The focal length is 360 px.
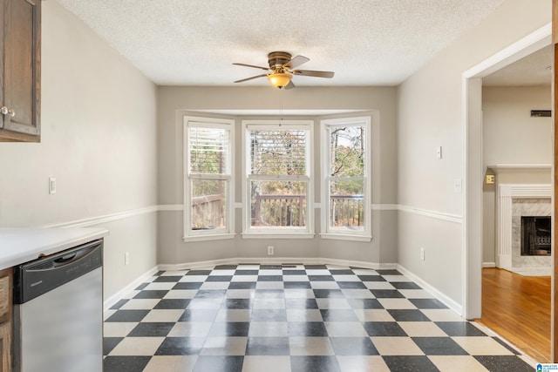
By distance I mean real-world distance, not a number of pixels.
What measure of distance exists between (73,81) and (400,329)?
10.6 ft

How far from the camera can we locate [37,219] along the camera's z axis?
2395 millimetres

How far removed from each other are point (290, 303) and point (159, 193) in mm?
2430

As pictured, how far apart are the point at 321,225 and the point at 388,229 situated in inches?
37.0

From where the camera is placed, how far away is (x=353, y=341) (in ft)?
8.59

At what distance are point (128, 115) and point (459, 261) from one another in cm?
361

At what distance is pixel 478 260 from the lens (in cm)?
310

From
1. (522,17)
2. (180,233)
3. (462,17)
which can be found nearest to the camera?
(522,17)

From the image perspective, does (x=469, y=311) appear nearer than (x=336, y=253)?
Yes

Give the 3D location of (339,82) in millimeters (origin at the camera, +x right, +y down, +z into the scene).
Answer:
(795, -1361, 4691)

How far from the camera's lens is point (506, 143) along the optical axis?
5023 millimetres

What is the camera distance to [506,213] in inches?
199

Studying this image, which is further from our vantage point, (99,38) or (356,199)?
(356,199)

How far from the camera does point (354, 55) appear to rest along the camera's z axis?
3729 mm

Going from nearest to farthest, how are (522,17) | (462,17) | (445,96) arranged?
1. (522,17)
2. (462,17)
3. (445,96)

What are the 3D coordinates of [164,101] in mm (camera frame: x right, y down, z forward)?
(-1544, -1139, 4816)

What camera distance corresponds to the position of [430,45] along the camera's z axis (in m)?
3.48

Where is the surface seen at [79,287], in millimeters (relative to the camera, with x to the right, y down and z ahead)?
(-911, 466, 1635)

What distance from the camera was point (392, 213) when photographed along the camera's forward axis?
4895mm

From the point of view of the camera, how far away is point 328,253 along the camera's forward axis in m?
5.21

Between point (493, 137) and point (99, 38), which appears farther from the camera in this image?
point (493, 137)

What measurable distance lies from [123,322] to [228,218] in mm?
2391

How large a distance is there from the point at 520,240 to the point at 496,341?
120 inches
